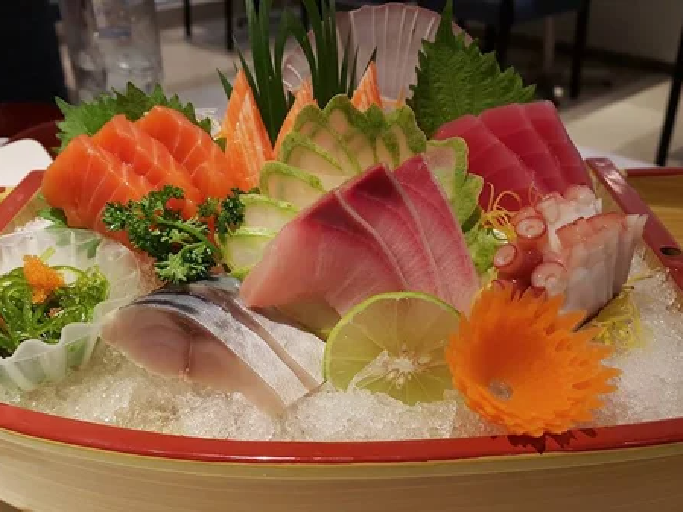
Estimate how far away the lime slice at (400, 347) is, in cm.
30.8
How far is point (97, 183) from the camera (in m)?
0.38
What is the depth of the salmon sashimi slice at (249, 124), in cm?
41.3
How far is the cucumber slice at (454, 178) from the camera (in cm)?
35.8
